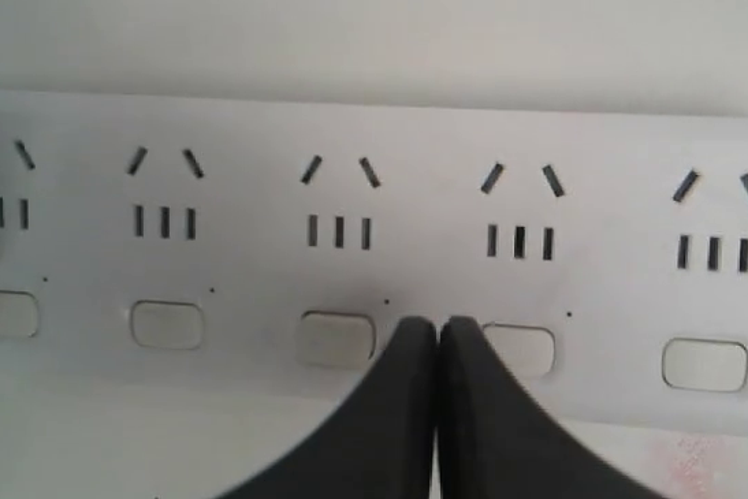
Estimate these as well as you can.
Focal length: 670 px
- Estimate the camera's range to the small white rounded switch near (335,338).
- 16.2cm
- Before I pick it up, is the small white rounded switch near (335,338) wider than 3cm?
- nope
